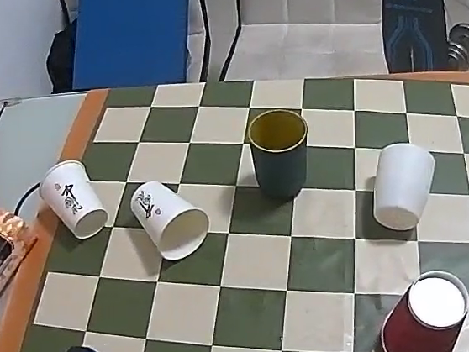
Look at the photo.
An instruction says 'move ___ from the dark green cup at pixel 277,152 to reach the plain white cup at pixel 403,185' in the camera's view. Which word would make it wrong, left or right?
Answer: left
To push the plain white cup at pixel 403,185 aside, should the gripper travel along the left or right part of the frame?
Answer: right
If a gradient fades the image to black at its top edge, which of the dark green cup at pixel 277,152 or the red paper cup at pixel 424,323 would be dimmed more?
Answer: the dark green cup
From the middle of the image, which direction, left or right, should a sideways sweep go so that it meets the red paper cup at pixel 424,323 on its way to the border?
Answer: right
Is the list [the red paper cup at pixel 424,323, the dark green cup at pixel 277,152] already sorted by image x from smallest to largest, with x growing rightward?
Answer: no
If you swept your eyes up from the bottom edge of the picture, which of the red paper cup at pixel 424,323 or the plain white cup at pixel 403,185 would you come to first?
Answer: the red paper cup
